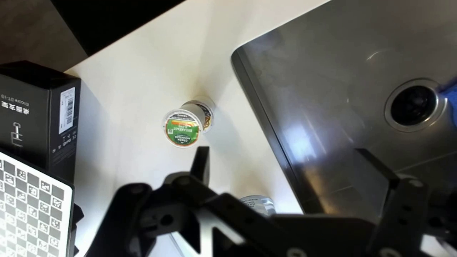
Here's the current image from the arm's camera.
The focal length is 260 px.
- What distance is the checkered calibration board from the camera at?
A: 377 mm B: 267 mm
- A
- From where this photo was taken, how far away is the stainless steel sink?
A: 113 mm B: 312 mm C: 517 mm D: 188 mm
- C
